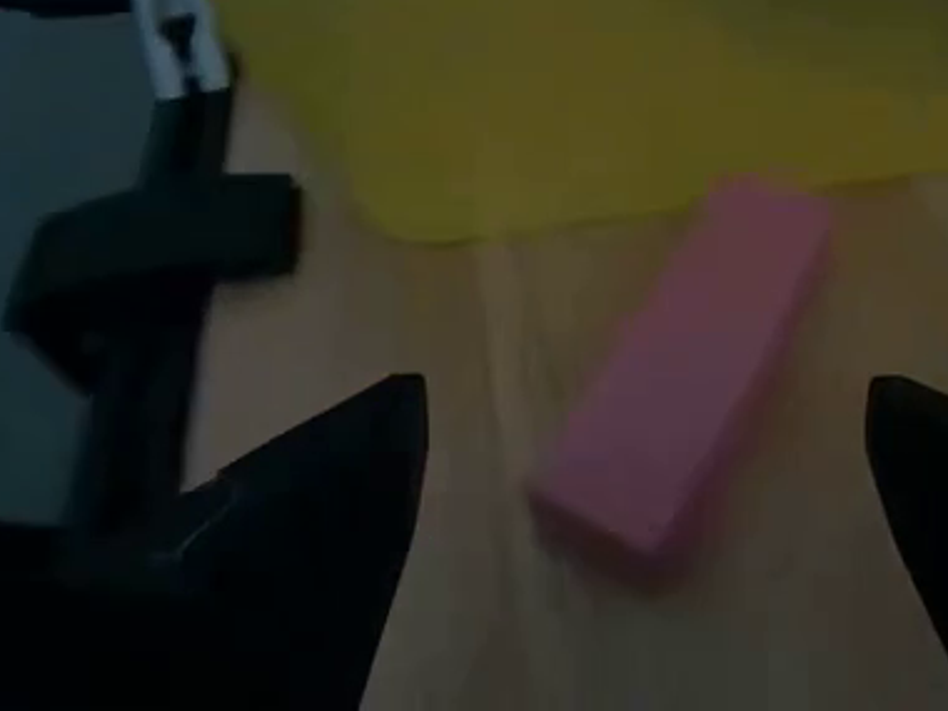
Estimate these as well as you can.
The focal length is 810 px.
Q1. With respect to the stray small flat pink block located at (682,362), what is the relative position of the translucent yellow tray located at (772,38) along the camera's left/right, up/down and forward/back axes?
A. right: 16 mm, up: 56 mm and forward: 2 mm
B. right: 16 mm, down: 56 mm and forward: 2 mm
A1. A

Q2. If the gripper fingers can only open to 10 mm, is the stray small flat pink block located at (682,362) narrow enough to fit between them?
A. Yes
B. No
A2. B

